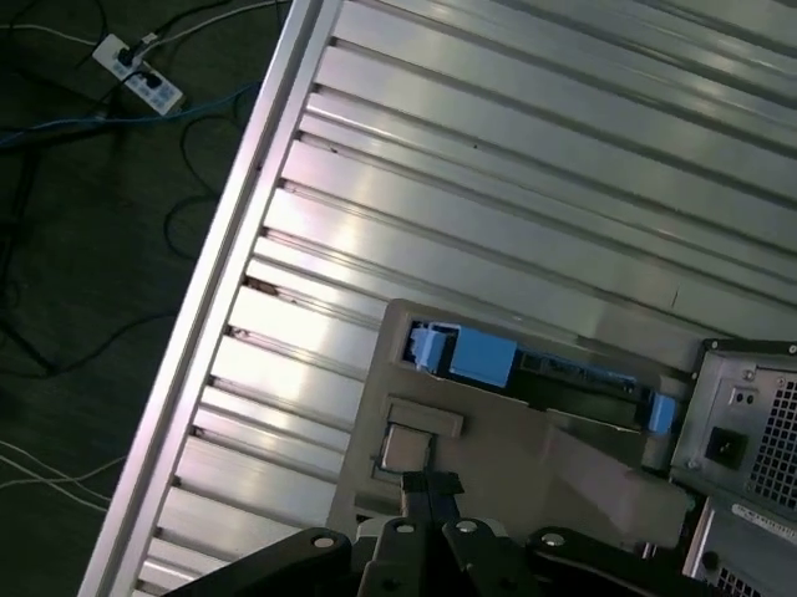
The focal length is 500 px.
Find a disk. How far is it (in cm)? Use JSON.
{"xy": [480, 355], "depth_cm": 21.8}
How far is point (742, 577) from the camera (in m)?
0.278
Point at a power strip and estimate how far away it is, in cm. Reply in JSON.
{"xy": [137, 75], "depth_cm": 120.1}
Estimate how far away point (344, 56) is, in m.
0.387
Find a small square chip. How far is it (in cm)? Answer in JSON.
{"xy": [405, 448], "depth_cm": 35.7}
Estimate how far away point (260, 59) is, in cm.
124.0
